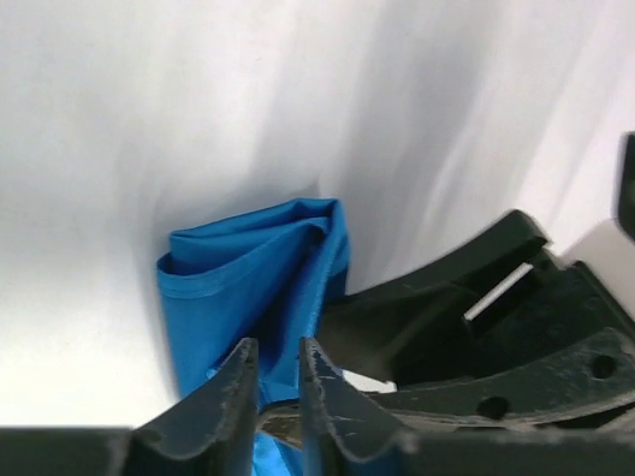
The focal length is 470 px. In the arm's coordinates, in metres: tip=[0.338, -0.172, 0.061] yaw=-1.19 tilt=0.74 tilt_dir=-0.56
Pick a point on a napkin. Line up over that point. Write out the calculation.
Napkin: pixel (243, 283)
Spot straight below the gripper: (205, 298)
Error right in the picture ≈ 0.015 m
Error up in the picture ≈ 0.004 m
Picture right, in the arm's axes = (cos(yaw), sin(yaw)) = (cos(-1.19), sin(-1.19)) = (0.372, -0.928)
Picture up, in the arm's axes = (-sin(yaw), cos(yaw)) = (0.928, 0.372)
Move = error right * picture right + error up * picture up = 0.015 * (0.372, -0.928) + 0.004 * (0.928, 0.372) = (0.009, -0.012) m
Target = tip + move = (0.338, -0.172) + (0.009, -0.012) = (0.347, -0.184) m
Distance to move = sqrt(0.009^2 + (-0.012)^2) = 0.015 m
Lined up to begin with (within 0.02 m)? 0.015 < 0.02, so yes
